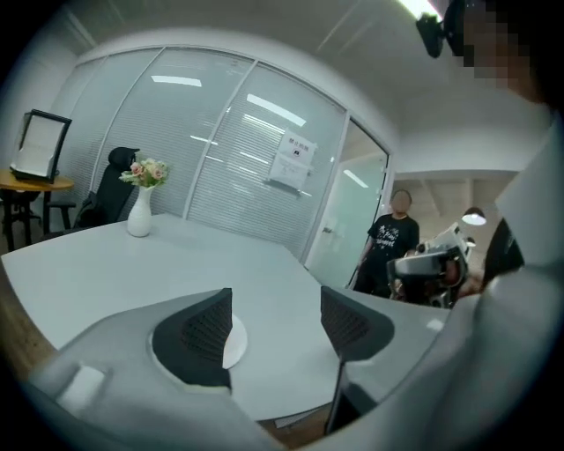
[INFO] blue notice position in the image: blue notice not visible
